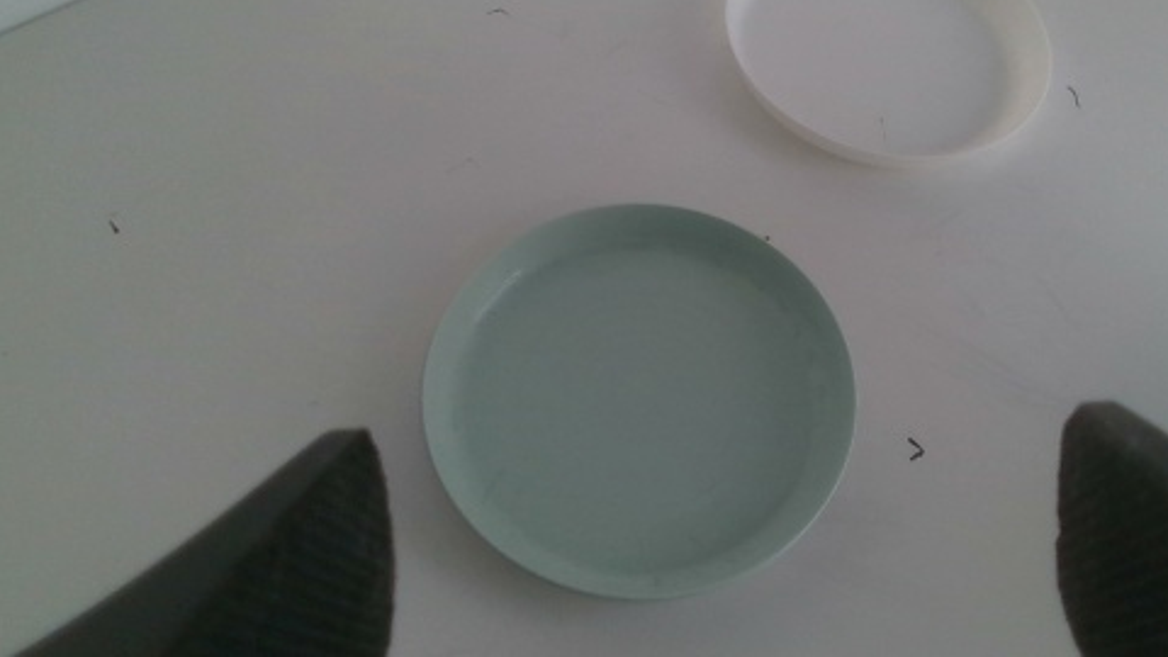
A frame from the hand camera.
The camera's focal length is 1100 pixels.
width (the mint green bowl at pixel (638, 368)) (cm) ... 19
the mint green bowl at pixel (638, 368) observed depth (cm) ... 53
